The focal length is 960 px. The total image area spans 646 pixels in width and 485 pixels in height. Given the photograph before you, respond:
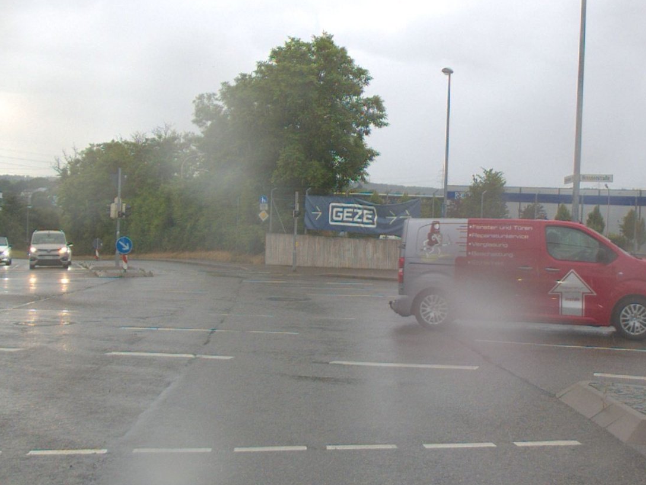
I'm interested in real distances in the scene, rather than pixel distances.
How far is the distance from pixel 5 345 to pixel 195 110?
45659mm

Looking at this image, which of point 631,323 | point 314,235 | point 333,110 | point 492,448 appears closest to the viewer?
point 492,448

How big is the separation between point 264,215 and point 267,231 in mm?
1816

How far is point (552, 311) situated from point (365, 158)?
33352 mm

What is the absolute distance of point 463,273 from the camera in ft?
52.2

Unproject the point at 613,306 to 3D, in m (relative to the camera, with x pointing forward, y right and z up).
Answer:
(15.39, 4.71, -0.99)

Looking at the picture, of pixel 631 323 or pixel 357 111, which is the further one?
pixel 357 111

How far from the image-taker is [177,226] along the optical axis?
79582mm

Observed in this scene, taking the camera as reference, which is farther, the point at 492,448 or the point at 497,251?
the point at 497,251

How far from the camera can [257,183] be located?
51.1m

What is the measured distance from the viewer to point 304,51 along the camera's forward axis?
48949 mm

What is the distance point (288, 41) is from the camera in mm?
49534

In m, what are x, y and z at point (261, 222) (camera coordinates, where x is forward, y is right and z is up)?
(53.14, -3.41, 1.04)

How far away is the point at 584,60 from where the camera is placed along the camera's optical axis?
19.6 m

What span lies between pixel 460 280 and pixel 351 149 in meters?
35.3

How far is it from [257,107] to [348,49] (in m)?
5.61

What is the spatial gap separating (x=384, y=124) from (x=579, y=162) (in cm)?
3115

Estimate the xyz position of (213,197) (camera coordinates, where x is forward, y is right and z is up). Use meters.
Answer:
(66.81, -7.54, 2.96)

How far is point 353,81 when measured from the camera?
53.6m

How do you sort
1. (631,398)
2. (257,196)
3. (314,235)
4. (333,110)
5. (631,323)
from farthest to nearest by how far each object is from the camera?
(257,196)
(333,110)
(314,235)
(631,323)
(631,398)

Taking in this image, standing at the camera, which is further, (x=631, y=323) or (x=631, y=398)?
(x=631, y=323)

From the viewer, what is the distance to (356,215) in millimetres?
43146

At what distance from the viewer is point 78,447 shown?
6.95 metres
